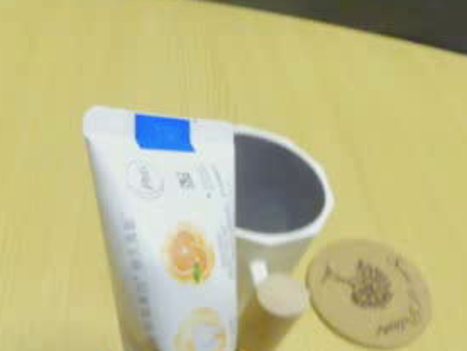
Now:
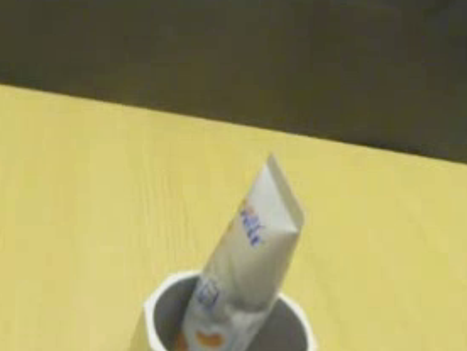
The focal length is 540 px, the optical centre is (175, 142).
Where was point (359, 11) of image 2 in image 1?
out of view
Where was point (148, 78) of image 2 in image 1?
out of view
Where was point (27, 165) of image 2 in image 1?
[83, 55]
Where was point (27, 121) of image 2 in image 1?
[83, 16]
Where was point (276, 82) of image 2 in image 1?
out of view
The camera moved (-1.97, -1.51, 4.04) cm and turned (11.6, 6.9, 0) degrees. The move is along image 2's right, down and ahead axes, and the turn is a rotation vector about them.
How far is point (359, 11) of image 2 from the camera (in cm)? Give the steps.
Match in image 1: out of view, so can't triangulate
Depth ≈ 63.1 cm
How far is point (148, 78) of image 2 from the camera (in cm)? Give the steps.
Match in image 1: out of view, so can't triangulate
Depth ≈ 66.8 cm
